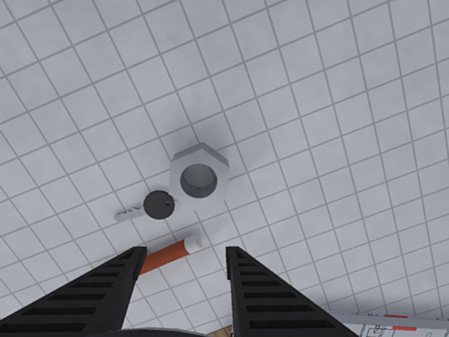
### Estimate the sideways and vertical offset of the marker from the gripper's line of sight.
2.0 centimeters left, 5.1 centimeters down

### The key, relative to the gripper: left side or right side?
left

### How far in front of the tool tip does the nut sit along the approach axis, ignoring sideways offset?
6.9 centimeters

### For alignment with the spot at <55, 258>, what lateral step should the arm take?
11.4 centimeters left

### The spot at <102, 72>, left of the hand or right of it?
left

